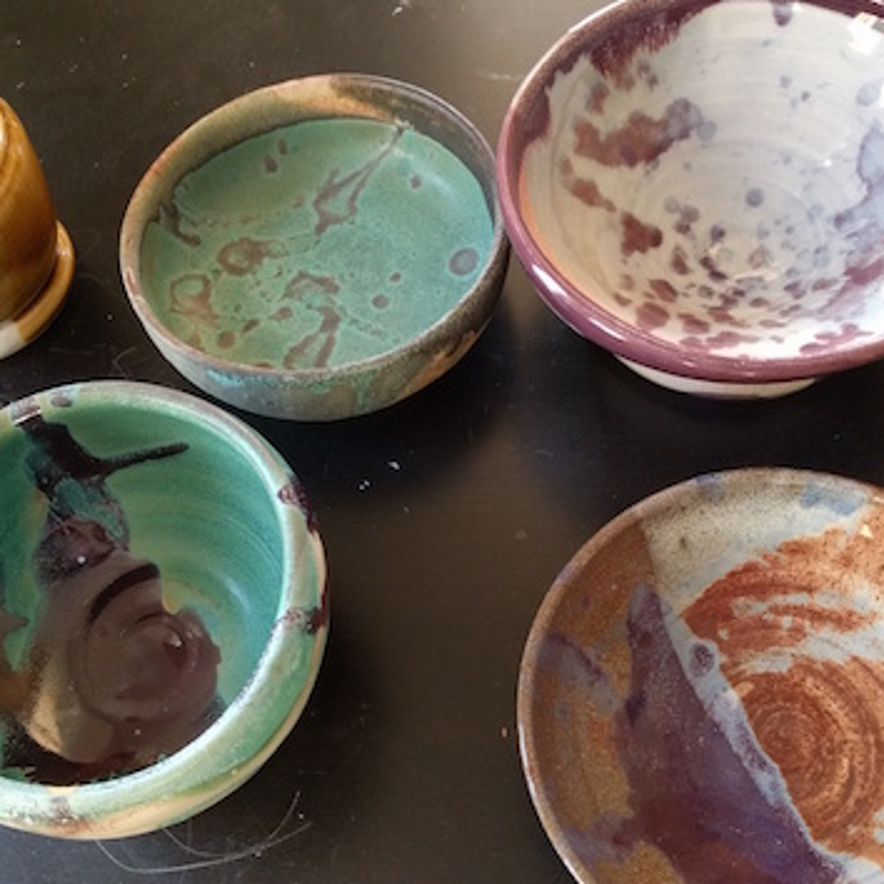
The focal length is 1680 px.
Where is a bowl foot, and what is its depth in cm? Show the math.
Position in the image: (717, 385)
Edge pixels: (620, 363), (810, 385)
Apparent size = √((810 - 620)² + (385 - 363)²) = 191 px
True size ≈ 5.6 cm
Distance from the camera = focal length · true size / apparent size = 1680 · 5.6 / 191 = 49.3 cm
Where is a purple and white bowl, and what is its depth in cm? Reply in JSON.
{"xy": [757, 181], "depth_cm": 55.4}
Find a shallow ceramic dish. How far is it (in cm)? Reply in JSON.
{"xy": [805, 740], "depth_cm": 47.6}
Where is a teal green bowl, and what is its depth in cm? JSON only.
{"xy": [98, 613], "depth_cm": 51.7}
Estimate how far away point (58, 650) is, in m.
0.51
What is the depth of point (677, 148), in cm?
55.4
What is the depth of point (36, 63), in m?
0.64
